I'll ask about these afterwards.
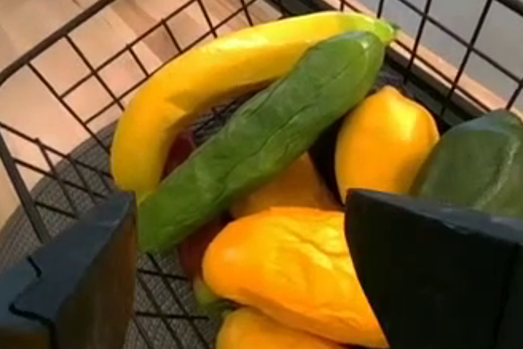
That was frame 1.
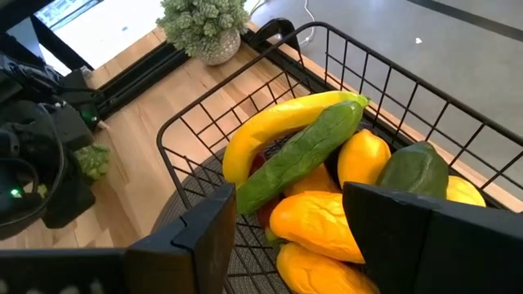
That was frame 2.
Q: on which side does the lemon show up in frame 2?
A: right
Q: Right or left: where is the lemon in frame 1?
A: right
